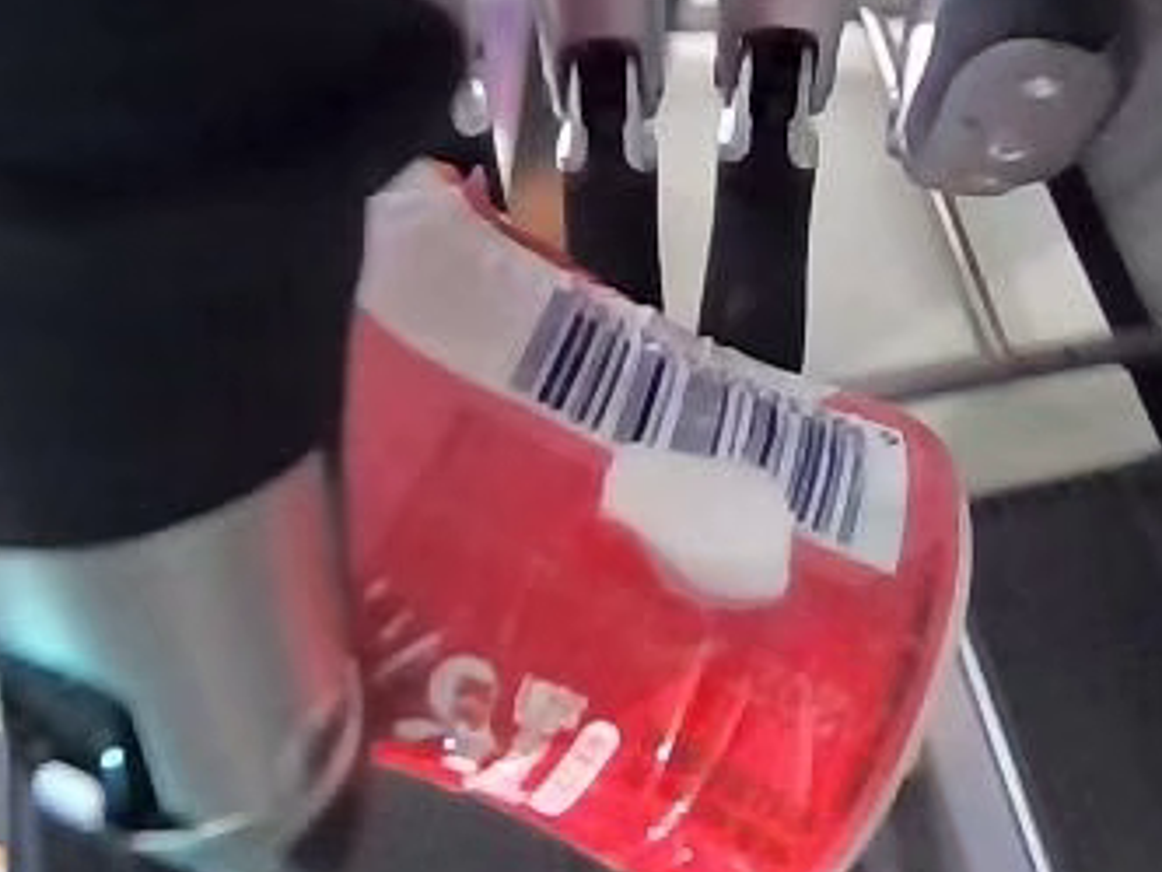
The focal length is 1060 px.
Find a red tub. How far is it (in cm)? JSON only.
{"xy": [645, 604], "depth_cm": 9.7}
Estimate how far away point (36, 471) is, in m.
0.061
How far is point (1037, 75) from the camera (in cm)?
11.6
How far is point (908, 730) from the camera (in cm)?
10.6
